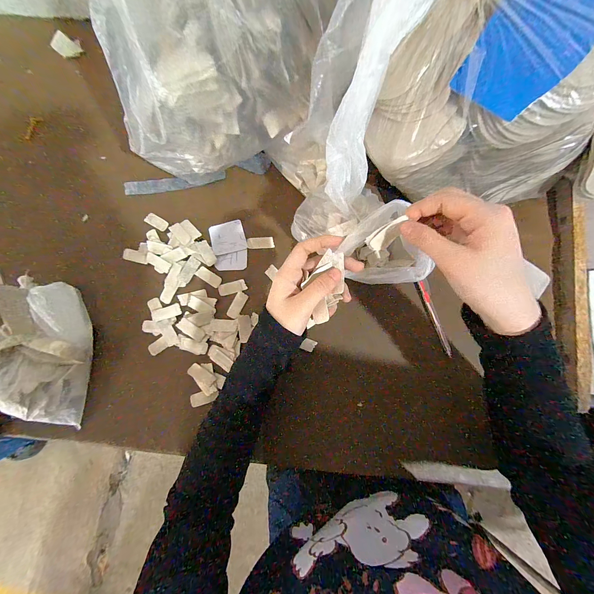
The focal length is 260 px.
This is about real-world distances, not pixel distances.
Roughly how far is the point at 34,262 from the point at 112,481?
41.39 inches

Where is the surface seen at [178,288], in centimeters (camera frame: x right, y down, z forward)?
(-18.2, -1.3, 39.1)

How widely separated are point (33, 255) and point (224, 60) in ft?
1.28

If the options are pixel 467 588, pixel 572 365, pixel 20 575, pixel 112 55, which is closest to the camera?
pixel 467 588

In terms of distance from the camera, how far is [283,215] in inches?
15.98

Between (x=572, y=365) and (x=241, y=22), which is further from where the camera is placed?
(x=572, y=365)

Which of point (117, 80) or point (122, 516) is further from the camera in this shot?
point (122, 516)

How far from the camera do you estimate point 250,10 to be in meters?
0.25

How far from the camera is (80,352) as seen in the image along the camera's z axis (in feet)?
1.20

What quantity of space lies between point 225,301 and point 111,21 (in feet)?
1.05

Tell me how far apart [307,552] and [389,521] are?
101 mm

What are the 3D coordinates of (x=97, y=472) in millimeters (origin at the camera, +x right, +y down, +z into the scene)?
(-785, 690, 1002)

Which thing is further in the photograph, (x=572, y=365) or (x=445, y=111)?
(x=572, y=365)

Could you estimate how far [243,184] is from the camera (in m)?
0.42

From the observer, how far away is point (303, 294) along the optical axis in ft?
0.86

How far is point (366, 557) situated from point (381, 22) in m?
0.46

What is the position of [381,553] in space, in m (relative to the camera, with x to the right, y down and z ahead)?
(0.085, 0.258, 0.257)

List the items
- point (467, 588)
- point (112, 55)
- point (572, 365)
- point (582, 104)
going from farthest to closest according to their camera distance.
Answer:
point (572, 365)
point (112, 55)
point (582, 104)
point (467, 588)

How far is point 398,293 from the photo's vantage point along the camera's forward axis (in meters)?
0.39

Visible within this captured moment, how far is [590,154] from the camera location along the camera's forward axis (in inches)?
11.01

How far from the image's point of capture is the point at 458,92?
248 mm

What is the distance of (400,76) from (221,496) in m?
0.52

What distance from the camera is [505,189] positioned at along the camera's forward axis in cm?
33.2
